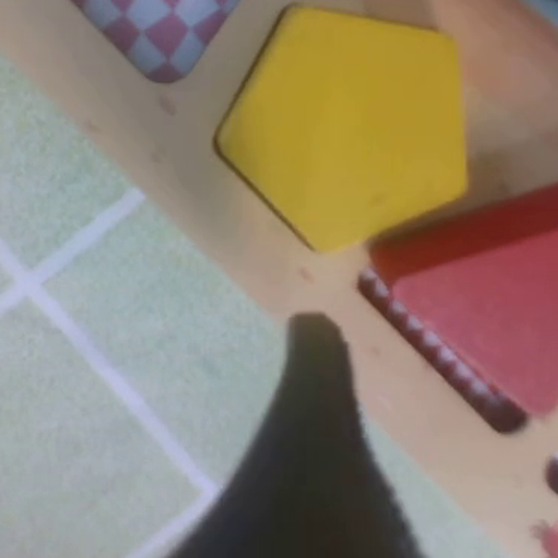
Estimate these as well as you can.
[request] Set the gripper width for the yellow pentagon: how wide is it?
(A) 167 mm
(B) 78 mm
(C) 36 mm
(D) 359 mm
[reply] (C)
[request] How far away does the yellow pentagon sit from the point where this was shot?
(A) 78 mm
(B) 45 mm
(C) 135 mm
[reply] (C)
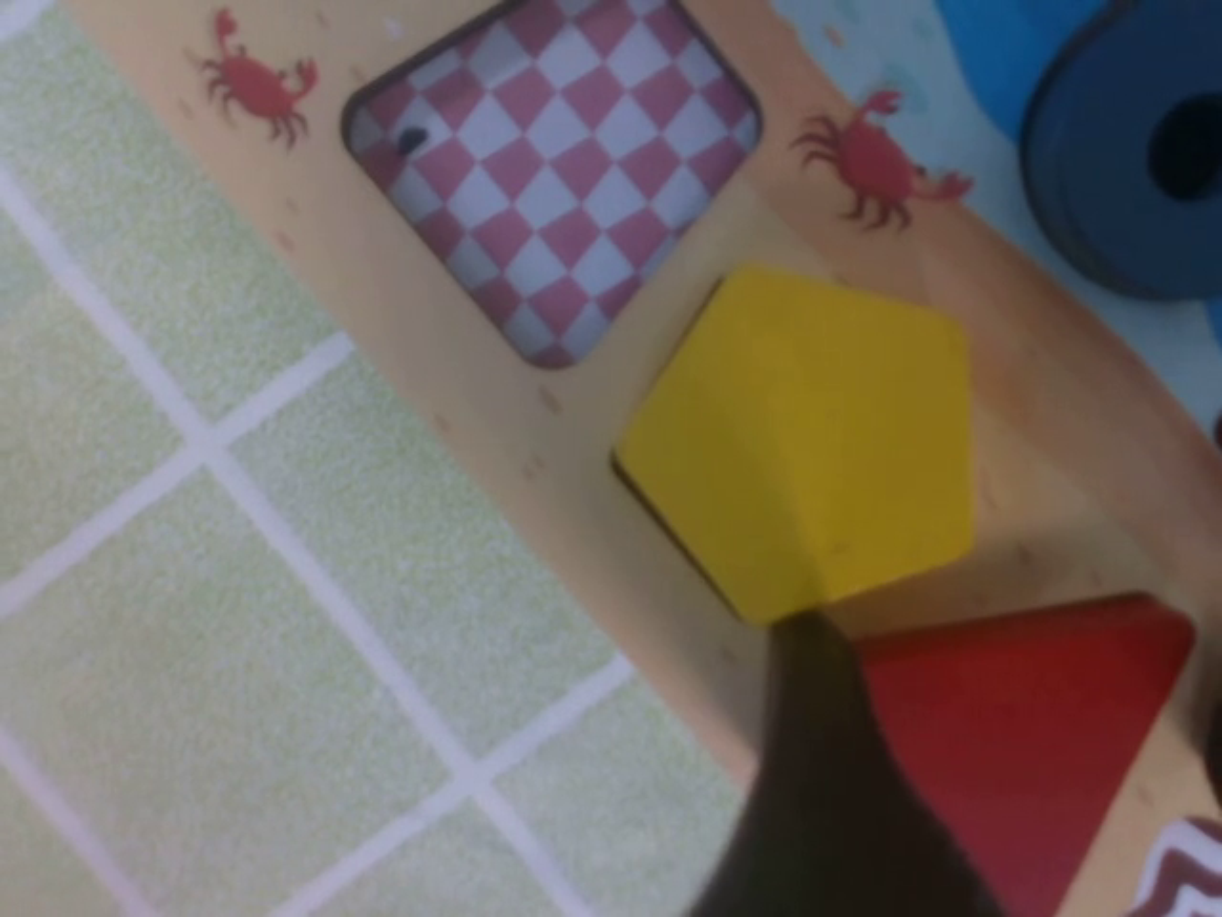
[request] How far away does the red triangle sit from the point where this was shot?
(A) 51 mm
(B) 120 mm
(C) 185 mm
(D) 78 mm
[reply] (B)
